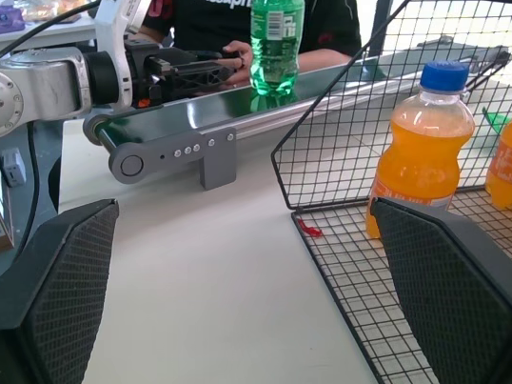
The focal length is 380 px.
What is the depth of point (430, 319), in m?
0.076
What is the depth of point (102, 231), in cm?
8.9
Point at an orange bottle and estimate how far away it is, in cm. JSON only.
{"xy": [432, 123], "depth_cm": 26.5}
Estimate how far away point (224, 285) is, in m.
0.305
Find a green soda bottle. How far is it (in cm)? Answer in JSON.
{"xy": [278, 7], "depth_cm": 42.5}
